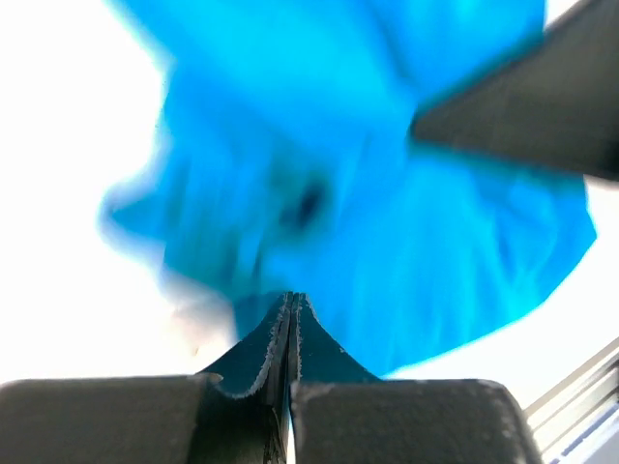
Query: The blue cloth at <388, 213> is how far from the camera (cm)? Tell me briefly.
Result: Looks like 16.8 cm.
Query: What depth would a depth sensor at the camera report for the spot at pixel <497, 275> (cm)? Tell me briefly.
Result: It's 20.9 cm away.
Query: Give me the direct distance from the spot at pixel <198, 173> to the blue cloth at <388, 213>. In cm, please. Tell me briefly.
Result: Close to 8.2 cm.
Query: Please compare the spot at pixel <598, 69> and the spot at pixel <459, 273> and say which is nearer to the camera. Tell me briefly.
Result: Going with the spot at pixel <598, 69>.
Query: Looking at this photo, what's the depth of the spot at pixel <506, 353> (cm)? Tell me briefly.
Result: That's 25.9 cm.
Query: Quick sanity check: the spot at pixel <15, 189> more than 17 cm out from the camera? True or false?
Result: False.
